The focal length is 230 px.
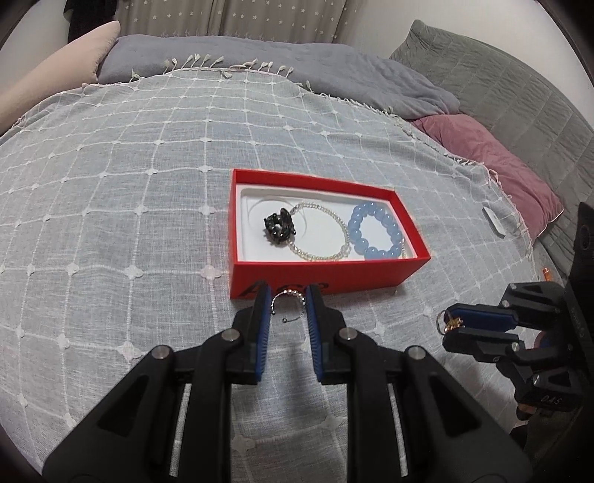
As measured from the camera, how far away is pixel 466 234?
33.6 centimetres

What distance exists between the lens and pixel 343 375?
0.07 m

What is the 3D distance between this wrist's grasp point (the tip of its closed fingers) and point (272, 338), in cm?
5.9

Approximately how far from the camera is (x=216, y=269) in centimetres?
18.8

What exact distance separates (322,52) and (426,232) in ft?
3.53

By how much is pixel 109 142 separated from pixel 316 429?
43.2 cm

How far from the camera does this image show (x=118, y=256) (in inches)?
6.53

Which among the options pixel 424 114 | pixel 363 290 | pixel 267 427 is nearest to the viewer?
pixel 267 427

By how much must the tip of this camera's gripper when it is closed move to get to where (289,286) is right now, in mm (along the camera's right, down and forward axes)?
(2, 5, 40)

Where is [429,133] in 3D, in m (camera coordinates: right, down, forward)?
(0.536, -0.379, 0.681)

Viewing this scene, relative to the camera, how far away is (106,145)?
0.25 m

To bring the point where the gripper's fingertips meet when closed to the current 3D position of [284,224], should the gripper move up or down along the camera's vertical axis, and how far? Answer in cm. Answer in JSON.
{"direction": "up", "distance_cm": 4.2}

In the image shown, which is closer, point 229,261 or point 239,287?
point 239,287

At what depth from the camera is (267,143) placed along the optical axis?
328 mm

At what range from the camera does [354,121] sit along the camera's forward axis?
0.51m

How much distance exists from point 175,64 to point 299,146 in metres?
0.47

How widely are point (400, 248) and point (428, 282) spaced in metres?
0.09

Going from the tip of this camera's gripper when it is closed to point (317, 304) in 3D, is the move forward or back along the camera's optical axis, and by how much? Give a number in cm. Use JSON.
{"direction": "back", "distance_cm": 3.0}

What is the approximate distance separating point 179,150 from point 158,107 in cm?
18.3

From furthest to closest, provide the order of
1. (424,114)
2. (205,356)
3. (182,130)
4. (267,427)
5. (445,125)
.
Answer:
(424,114) > (445,125) > (182,130) > (267,427) > (205,356)

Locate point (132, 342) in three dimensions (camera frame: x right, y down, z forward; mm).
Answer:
(-117, 81, 129)

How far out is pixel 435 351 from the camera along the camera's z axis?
0.18 m

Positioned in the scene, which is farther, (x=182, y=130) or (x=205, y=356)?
(x=182, y=130)

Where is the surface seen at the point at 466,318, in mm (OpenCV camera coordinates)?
(110, 52, 102)

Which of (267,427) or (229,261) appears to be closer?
(267,427)

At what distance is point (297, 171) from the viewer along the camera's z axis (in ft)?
0.99

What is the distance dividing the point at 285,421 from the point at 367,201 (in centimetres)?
21.7
